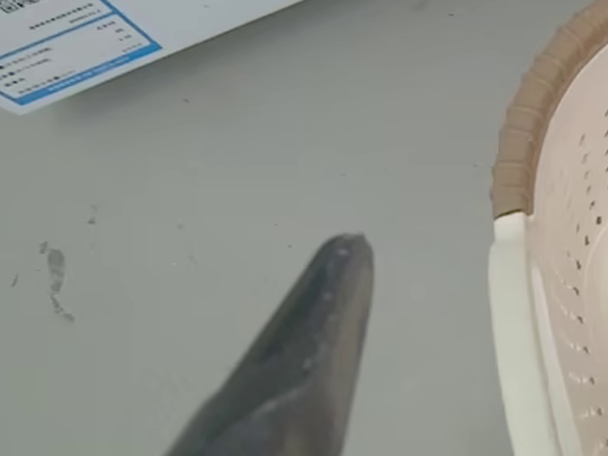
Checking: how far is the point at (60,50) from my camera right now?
39.1 cm
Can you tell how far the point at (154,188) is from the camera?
43.2 cm
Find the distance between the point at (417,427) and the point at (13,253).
23.2 cm
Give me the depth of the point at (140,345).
41.4 cm
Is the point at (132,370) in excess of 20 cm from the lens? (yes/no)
yes
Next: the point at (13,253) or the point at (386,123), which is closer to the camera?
the point at (386,123)
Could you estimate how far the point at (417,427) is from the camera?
35.2 cm
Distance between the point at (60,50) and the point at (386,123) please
14.9 cm
